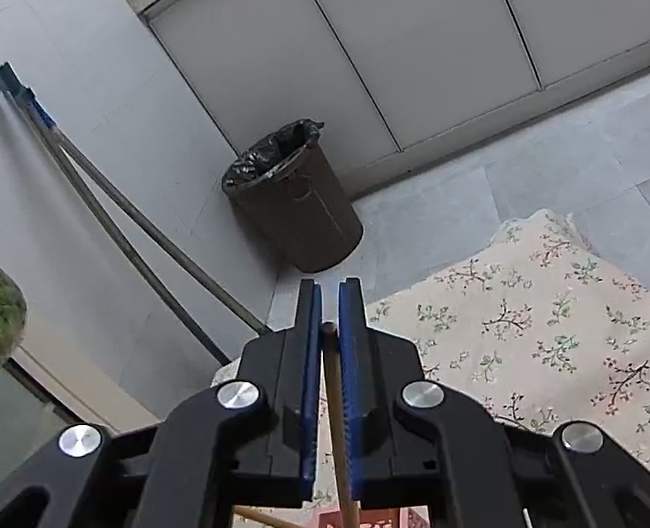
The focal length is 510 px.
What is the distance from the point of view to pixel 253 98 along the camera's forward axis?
1238 millimetres

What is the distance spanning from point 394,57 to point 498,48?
258mm

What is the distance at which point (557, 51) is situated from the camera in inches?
42.05

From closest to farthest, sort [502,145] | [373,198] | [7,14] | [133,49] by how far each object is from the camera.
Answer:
[7,14] < [133,49] < [502,145] < [373,198]

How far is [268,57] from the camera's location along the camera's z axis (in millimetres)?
1157

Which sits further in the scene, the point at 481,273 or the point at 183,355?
the point at 183,355

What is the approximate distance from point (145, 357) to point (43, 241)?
0.261 m

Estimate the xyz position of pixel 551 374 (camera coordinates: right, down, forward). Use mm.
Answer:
(209, 111, 438)

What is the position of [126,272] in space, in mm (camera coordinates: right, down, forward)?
(-350, 24, 856)

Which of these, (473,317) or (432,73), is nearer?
(473,317)

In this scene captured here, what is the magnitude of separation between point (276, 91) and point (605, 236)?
0.843m

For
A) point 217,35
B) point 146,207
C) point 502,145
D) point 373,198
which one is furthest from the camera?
point 373,198

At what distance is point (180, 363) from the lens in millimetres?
906

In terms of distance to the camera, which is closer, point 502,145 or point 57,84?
point 57,84

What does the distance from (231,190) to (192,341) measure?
1.228ft

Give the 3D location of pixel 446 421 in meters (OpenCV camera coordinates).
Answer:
(0.018, 0.025, 0.074)

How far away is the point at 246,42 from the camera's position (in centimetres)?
113.5

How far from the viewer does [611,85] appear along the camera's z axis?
1.115 m

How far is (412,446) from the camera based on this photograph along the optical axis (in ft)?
0.247

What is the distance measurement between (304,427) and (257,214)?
111.2cm

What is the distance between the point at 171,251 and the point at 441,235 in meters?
0.604

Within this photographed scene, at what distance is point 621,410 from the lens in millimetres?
378

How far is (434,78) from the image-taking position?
1.154 m
